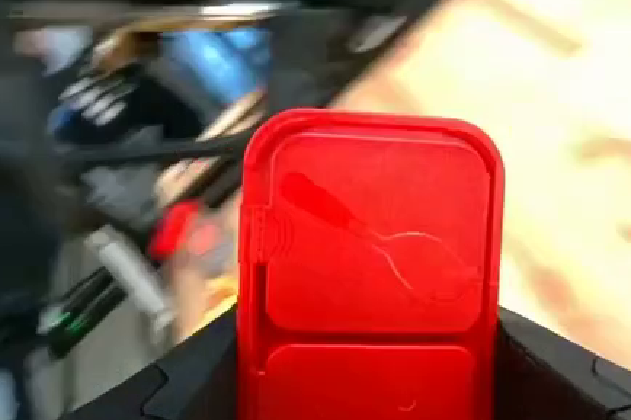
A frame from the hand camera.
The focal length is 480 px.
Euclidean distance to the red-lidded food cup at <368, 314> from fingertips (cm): 2.5
